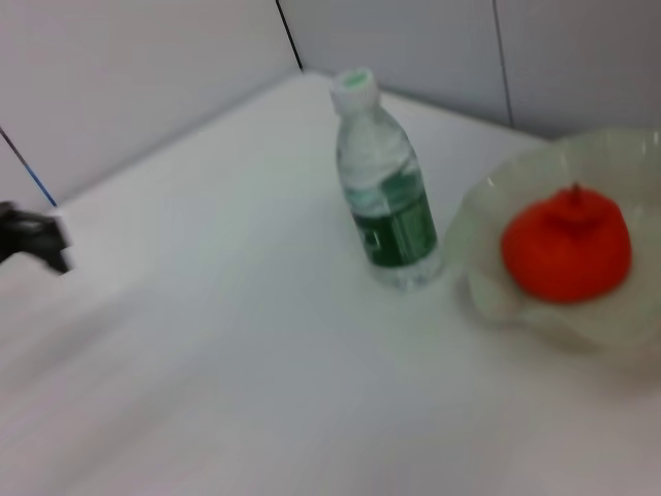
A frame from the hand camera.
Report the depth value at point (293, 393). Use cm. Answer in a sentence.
I'd estimate 45.9 centimetres.
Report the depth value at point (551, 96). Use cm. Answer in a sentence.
I'd estimate 59.5 centimetres.
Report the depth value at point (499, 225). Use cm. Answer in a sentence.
I'd estimate 48.3 centimetres.
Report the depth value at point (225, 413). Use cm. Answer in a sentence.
I'd estimate 46.4 centimetres.
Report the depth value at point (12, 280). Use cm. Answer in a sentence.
I'd estimate 70.9 centimetres.
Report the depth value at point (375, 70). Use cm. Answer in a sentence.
I'd estimate 81.0 centimetres.
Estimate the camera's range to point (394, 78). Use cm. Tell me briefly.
Depth: 78.5 centimetres.
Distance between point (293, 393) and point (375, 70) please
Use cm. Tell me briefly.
49.3 centimetres
